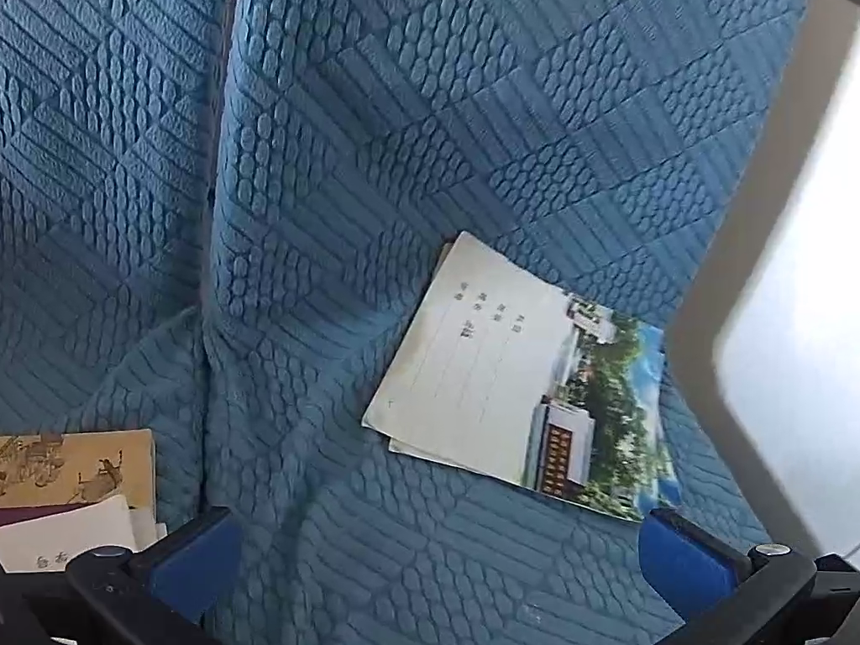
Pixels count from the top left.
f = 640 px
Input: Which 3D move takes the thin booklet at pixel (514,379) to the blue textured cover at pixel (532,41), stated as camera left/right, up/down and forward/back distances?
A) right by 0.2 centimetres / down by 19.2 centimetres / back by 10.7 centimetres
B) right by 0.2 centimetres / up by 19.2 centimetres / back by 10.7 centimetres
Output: B) right by 0.2 centimetres / up by 19.2 centimetres / back by 10.7 centimetres
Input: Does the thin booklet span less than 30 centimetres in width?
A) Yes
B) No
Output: A) Yes
